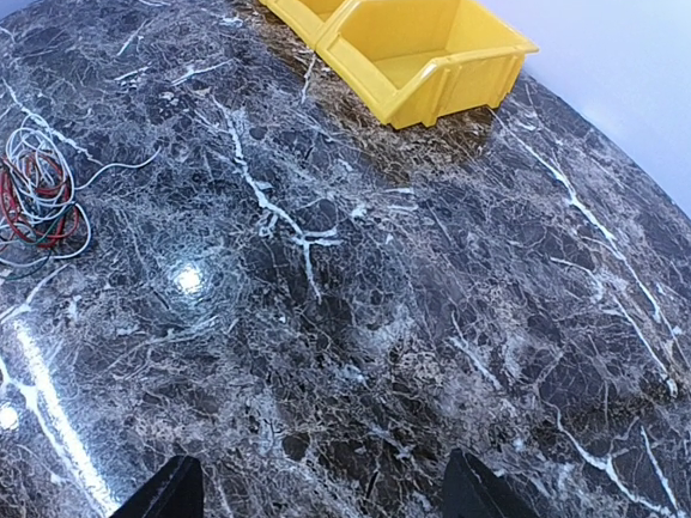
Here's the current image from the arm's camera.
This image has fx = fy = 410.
(1) distance from the point at 393,189 to the point at 76,495?
1: 1.07m
2: 0.57m
3: 0.31m
Solution: 3
(2) distance from the point at 647,114 to the point at 266,225?
1: 0.30m
2: 0.45m
Solution: 2
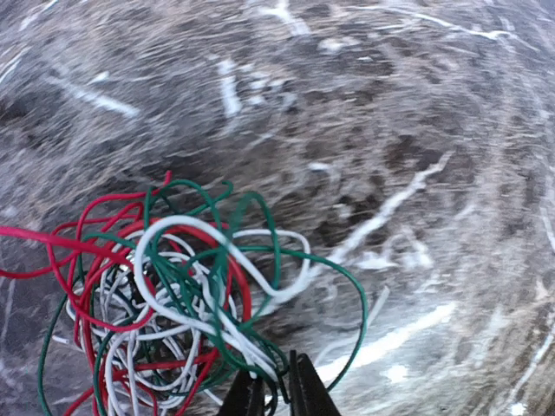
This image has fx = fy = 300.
(3) distance from the point at 27,143 to the point at 181,181?
1: 0.11m
2: 0.22m
Solution: 1
(4) distance from the point at 214,356 to the point at 418,314?
1: 0.21m
2: 0.10m
Solution: 2
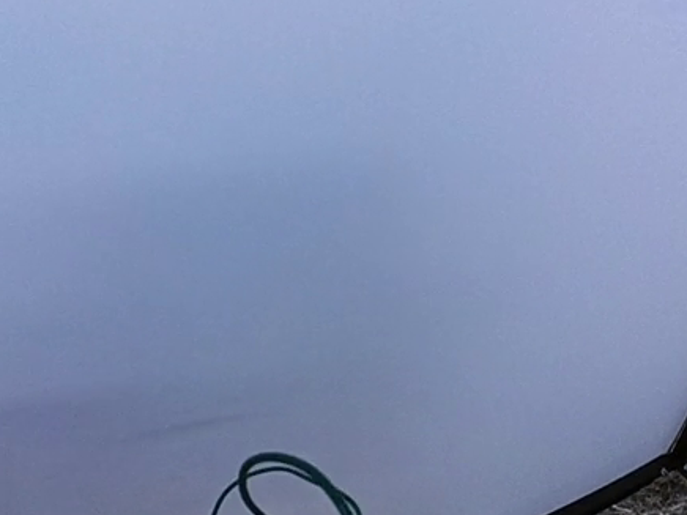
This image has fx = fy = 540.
(5) distance from the point at 574,133 to the point at 582,485?
1: 0.10m
2: 0.96m
3: 0.21m
4: 0.45m
Solution: 4
(6) distance from the point at 71,403 to the point at 279,359?
1: 0.13m
2: 0.22m
Solution: 1
